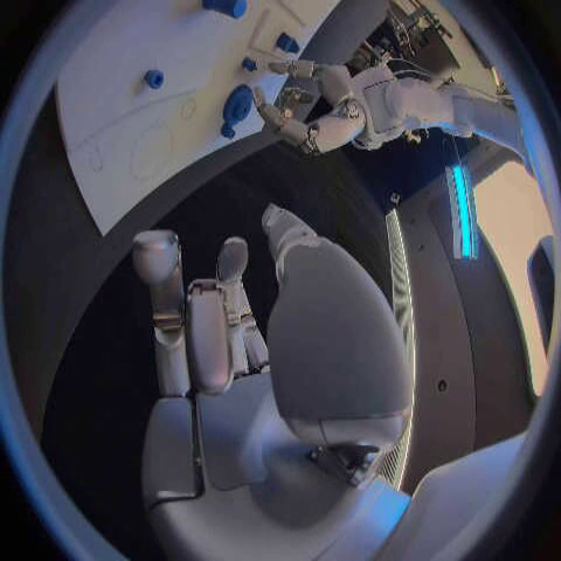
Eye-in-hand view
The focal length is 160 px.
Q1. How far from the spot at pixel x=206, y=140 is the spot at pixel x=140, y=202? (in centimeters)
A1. approx. 13.1 centimeters

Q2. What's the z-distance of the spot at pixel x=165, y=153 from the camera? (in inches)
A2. approx. 5.9 inches

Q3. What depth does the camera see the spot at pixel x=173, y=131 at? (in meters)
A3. approx. 0.137 meters

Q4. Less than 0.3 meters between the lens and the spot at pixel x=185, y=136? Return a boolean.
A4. true

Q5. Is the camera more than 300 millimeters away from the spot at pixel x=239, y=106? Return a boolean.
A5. false

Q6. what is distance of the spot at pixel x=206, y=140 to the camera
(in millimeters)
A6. approx. 206 millimeters

